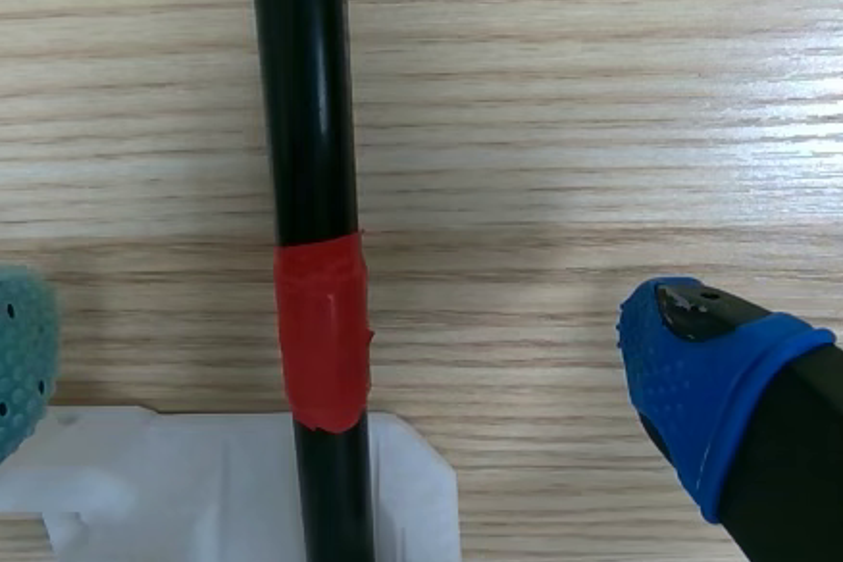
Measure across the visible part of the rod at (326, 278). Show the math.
True size ≈ 1.2 cm
Endpoints: (276, 283), (364, 276)
Size in the image = sqrt((364 - 276)^2 + (283 - 276)^2) = 88 px
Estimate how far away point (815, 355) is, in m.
0.084
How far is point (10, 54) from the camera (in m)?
0.122
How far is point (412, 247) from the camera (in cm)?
13.9
